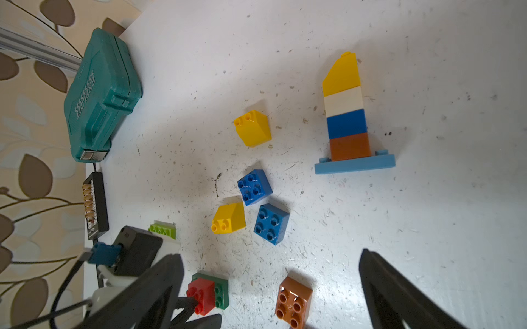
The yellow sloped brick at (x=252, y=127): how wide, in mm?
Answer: 40 millimetres
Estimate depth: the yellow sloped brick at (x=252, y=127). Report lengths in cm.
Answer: 22.1 centimetres
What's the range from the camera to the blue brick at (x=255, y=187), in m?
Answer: 0.219 metres
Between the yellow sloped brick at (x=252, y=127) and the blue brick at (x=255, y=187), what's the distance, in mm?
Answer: 66 millimetres
